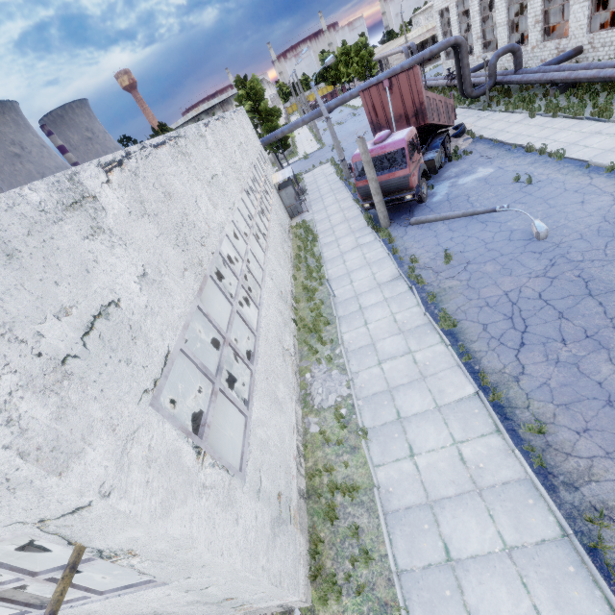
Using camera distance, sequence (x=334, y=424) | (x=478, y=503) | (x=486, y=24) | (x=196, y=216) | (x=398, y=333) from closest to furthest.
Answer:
(x=478, y=503), (x=196, y=216), (x=334, y=424), (x=398, y=333), (x=486, y=24)

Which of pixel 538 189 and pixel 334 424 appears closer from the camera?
pixel 334 424

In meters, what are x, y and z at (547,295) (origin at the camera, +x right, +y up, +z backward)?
(7.01, 0.35, -8.99)

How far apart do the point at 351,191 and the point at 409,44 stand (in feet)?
103

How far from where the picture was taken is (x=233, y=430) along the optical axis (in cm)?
1010

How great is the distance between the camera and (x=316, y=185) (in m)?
28.0

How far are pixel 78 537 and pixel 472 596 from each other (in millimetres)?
6104

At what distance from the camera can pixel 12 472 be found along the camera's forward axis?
274 centimetres

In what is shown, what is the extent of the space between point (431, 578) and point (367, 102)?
19414 mm

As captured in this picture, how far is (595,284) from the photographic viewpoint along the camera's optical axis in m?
8.59

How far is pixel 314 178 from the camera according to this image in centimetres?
3036

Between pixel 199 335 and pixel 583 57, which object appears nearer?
pixel 199 335

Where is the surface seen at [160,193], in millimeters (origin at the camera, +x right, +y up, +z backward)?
(-3163, 2458, -6637)

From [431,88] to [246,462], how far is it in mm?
45886

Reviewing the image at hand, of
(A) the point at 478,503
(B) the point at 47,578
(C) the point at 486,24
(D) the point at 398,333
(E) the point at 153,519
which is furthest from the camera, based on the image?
(C) the point at 486,24

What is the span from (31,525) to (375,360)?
27.5 ft

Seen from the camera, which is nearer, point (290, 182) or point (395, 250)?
point (395, 250)

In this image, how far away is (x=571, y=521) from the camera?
5.36m

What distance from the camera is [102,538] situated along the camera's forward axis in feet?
12.0

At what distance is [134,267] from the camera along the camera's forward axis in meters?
4.93

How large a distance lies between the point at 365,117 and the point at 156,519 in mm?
50514

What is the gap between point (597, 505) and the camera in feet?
17.6

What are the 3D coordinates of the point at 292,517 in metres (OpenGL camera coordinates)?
(-0.32, -4.51, -6.60)
